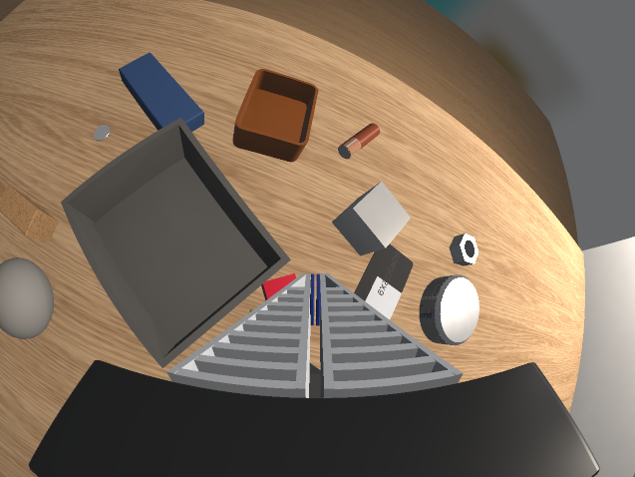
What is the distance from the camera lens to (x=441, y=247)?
0.320 metres

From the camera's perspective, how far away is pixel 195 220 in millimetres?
218

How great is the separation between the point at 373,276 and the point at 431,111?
314 millimetres

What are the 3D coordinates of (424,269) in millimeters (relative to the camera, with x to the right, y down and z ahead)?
(131, 39, 302)

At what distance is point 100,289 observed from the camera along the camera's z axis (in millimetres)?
175

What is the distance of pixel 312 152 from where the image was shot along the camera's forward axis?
0.280 metres

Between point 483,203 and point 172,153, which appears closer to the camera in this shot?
point 172,153

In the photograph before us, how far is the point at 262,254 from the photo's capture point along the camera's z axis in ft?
0.718

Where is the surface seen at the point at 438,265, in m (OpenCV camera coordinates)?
(0.155, 0.036, 0.312)

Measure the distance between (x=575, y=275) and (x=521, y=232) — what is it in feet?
1.549

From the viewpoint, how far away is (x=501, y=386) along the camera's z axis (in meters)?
0.037

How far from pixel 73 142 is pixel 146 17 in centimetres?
24.1

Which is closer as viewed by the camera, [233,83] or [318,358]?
[318,358]

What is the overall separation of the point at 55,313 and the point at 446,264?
0.450 meters

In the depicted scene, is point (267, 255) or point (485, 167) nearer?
point (267, 255)

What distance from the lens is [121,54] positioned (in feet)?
0.704

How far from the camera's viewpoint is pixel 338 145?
295mm
